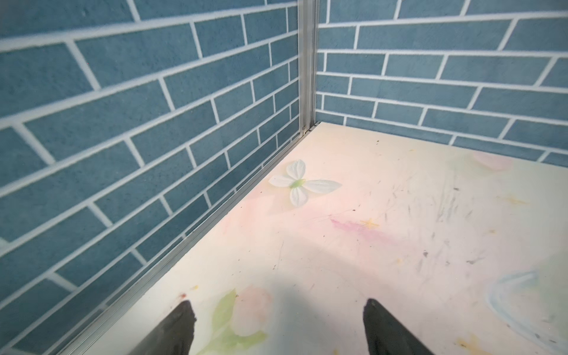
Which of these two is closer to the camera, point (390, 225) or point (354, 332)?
point (354, 332)

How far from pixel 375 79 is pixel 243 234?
0.400 m

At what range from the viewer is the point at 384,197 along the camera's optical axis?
29.5cm

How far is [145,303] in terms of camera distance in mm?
216

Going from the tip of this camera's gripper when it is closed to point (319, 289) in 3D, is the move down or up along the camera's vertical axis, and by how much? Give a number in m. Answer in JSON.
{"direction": "down", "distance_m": 0.043}

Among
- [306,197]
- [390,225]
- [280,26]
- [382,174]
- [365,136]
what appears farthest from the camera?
[365,136]

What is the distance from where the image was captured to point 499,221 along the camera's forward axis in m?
0.250

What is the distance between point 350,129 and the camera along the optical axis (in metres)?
0.449

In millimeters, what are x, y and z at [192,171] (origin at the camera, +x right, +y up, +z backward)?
(-128, 32, -303)

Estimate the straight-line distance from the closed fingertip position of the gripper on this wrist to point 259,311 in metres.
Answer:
0.124

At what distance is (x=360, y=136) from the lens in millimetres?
426

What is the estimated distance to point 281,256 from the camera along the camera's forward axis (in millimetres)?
243

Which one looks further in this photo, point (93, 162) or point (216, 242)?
point (216, 242)

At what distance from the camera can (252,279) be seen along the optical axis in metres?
0.226

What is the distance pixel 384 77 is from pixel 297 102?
19.4 cm

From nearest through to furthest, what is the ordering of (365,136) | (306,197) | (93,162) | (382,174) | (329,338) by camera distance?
(329,338)
(93,162)
(306,197)
(382,174)
(365,136)

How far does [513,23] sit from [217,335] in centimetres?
53.3

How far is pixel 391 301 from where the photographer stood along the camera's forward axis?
196 millimetres

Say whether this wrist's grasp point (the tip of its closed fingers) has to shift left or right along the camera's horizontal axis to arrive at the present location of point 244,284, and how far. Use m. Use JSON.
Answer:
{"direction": "left", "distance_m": 0.034}

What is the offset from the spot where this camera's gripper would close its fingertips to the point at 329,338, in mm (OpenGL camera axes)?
(49, -71, -86)

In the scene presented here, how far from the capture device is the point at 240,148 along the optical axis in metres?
0.377

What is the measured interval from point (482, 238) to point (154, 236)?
0.422 metres

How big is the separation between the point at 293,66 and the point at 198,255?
407 millimetres

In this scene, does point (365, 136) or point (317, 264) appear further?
point (365, 136)

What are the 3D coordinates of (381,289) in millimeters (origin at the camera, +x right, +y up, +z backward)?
(108, -92, -205)

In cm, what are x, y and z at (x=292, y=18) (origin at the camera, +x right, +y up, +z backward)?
(3.2, 32.1, -39.0)

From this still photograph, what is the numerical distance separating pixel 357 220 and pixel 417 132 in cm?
29.1
